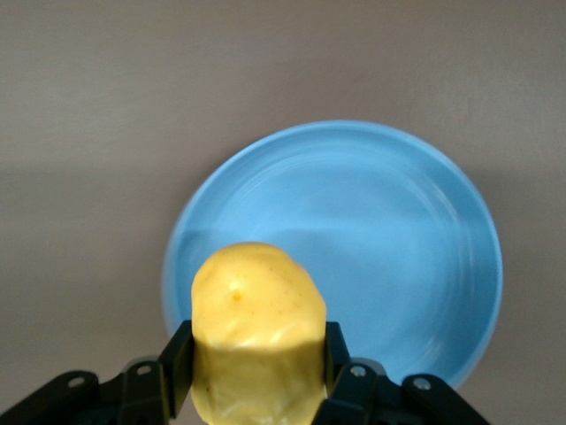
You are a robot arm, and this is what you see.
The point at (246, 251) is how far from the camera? Around 14.3 cm.
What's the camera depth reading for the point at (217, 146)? Roughly 21.5 cm.
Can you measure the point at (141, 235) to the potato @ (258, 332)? About 13.5 cm apart.
